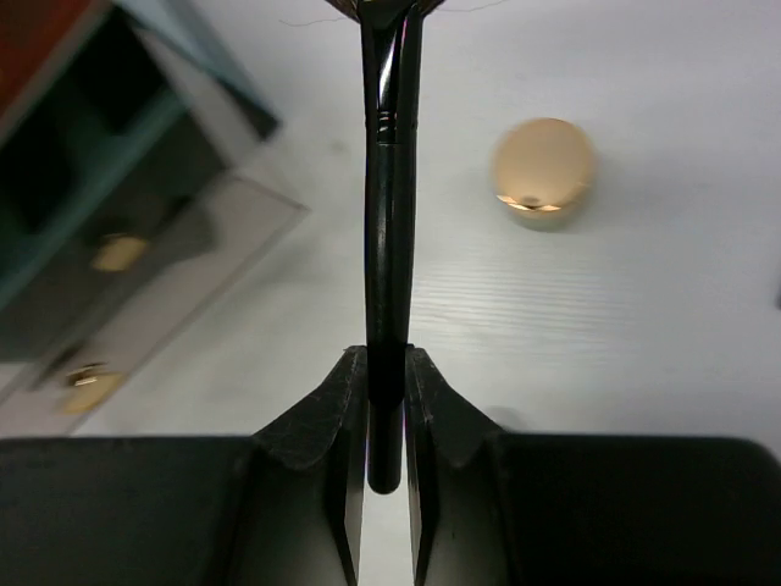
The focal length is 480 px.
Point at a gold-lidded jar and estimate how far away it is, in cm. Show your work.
Pixel: (543, 159)
Edges: (509, 205), (582, 132)
Span in pixels = sqrt((582 - 509)^2 + (205 - 132)^2) = 103 px
Real span ≈ 5.5 cm
Depth = focal length * real span / span in pixels = 480 * 5.5 / 103 = 25.6 cm
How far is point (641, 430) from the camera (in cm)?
27.2
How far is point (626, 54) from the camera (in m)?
0.299
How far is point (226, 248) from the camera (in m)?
0.396
